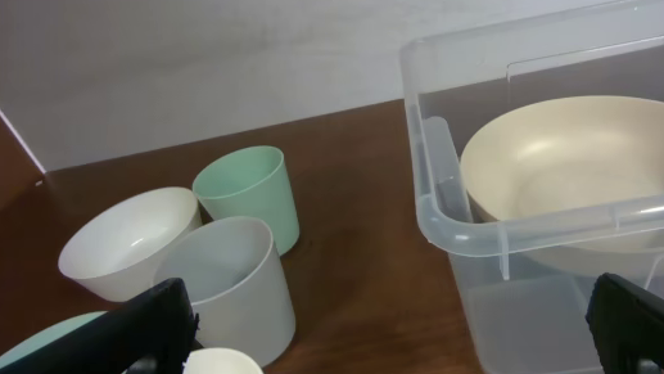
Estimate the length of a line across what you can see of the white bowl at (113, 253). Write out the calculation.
Actual span: about 11.5 cm
Opposite edges: (88, 288), (171, 188)
Span in pixels = sqrt((171 - 88)^2 + (288 - 188)^2) = 130 px
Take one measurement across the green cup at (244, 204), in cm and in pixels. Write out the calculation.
Actual span: about 6.5 cm
Opposite edges: (210, 213), (291, 194)
Span in pixels = sqrt((291 - 210)^2 + (213 - 194)^2) = 83 px
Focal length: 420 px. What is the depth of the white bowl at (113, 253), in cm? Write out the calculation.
Depth = focal length * actual span / span in pixels = 420 * 11.5 / 130 = 37.2 cm
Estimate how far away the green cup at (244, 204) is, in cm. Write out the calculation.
Depth = focal length * actual span / span in pixels = 420 * 6.5 / 83 = 32.9 cm
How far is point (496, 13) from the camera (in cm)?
57.7
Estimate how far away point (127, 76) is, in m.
0.580
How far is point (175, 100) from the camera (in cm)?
59.9
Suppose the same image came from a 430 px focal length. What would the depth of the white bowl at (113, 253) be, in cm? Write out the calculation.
Depth = focal length * actual span / span in pixels = 430 * 11.5 / 130 = 38.0 cm
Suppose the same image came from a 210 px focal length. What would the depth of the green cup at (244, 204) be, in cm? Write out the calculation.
Depth = focal length * actual span / span in pixels = 210 * 6.5 / 83 = 16.4 cm
